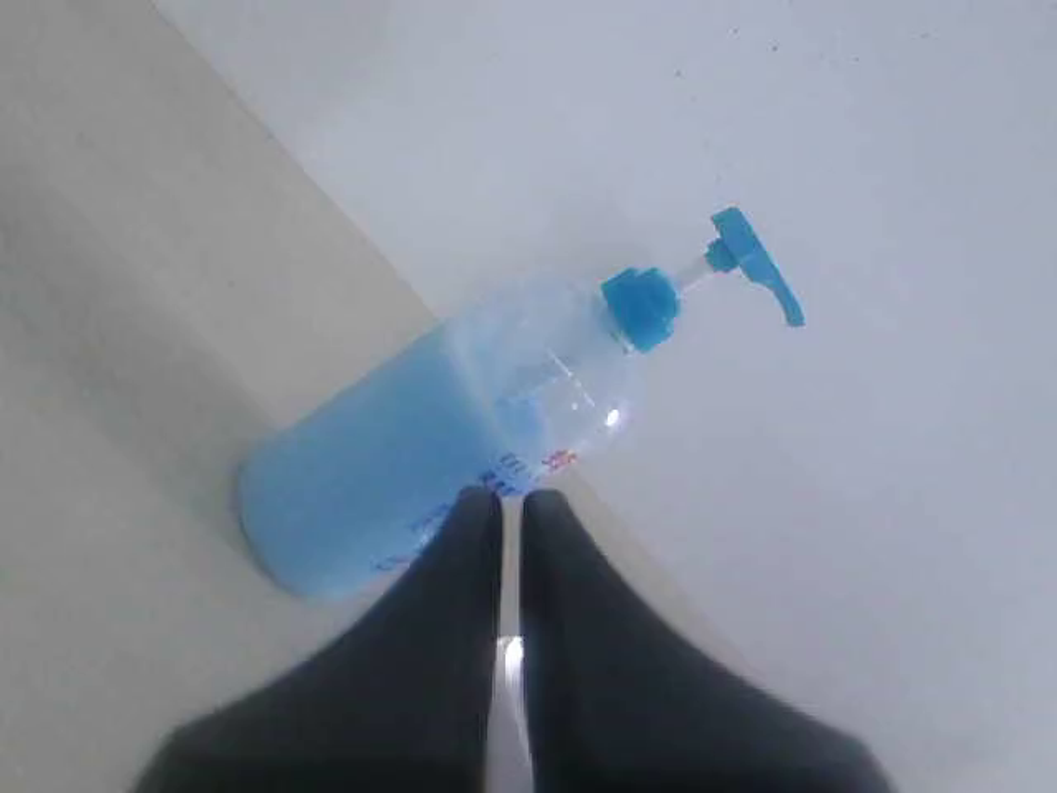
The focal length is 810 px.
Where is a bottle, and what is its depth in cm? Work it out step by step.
Position in the image: (433, 446)
Endpoints: (249, 548), (758, 240)
Apparent size = √((758 - 249)² + (548 - 240)²) = 595 px
Real size ≈ 26.7 cm
Depth = focal length · real size / apparent size = 810 · 26.7 / 595 = 36.3 cm
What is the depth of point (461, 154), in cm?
64.2
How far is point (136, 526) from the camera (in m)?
0.335
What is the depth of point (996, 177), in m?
0.567
